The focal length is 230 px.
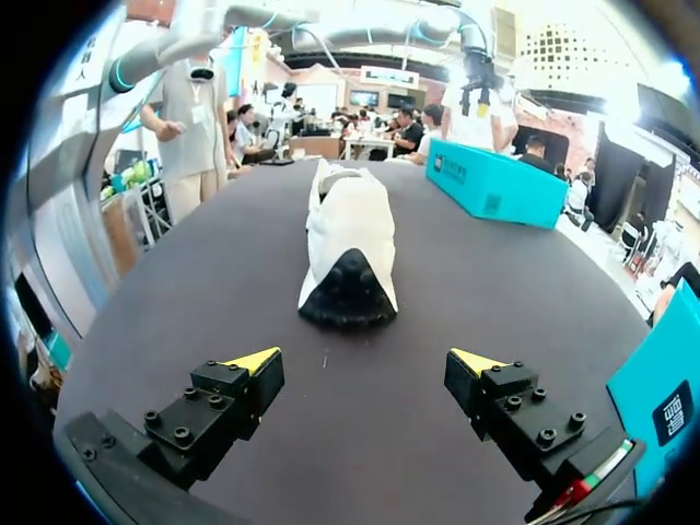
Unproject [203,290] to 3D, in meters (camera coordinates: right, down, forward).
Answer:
(-0.187, 0.024, 0.218)

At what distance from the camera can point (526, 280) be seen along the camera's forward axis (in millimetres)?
275

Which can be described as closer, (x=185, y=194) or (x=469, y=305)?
(x=469, y=305)

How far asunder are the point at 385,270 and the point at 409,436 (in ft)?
0.417

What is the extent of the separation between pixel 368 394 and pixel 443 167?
61.7 cm

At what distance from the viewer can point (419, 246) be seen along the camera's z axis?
1.072 feet

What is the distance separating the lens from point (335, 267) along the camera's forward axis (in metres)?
0.160

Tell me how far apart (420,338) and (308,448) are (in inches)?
5.12

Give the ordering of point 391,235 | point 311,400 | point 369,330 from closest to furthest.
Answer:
point 311,400 < point 391,235 < point 369,330

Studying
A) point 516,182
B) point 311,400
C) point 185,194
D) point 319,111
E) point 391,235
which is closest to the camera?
point 311,400

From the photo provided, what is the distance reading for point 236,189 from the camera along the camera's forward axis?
528 mm

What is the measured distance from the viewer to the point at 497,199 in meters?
0.425

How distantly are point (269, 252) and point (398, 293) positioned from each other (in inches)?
7.00

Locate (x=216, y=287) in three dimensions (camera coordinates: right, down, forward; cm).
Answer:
(-17.3, 2.1, 22.5)

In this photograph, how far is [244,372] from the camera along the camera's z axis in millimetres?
74

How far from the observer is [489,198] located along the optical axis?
0.423 metres

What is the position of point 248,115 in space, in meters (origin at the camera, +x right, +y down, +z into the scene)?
(-1.346, -1.769, 1.959)

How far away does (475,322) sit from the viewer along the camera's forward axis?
211 millimetres

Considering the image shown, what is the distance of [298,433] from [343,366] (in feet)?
0.212

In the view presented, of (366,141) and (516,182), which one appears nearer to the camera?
(516,182)

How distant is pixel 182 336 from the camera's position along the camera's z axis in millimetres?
163

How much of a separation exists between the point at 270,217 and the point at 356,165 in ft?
1.724

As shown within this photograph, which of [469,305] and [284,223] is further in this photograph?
[284,223]
